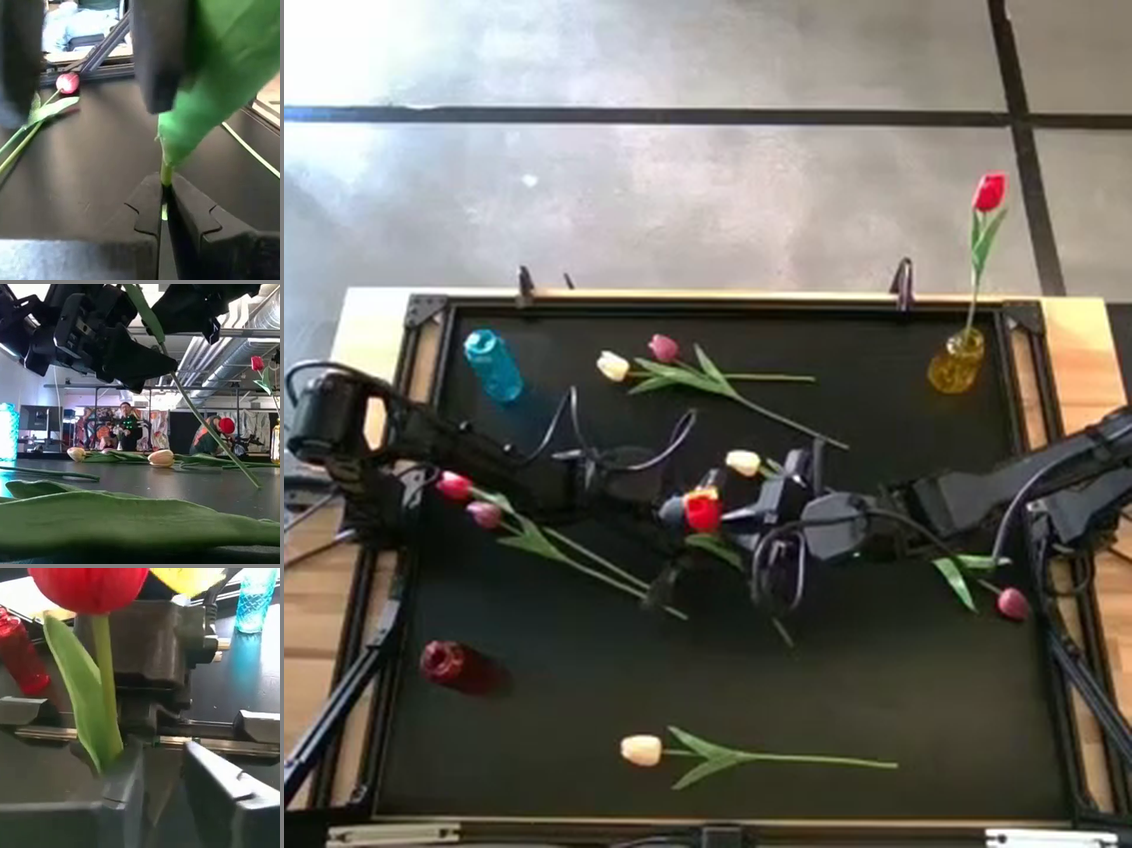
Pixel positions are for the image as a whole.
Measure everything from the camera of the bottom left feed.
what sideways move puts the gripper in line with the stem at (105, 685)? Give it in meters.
My estimate is 0.023 meters left.
